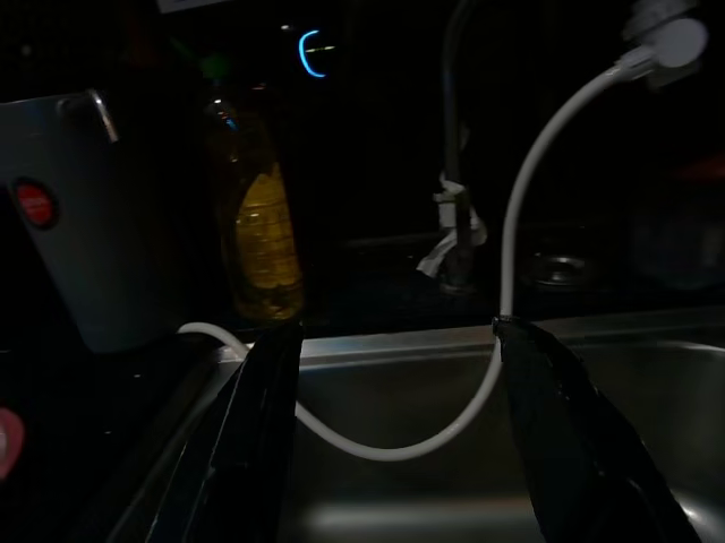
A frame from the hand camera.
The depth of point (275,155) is 44.4 centimetres.
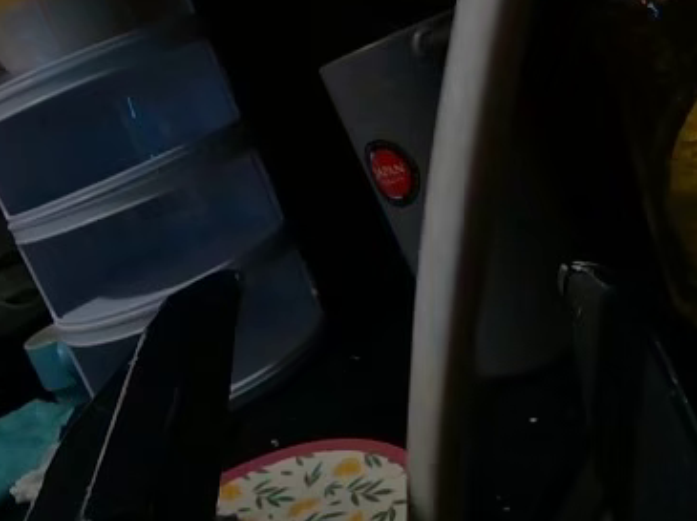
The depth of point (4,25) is 59.2 centimetres.
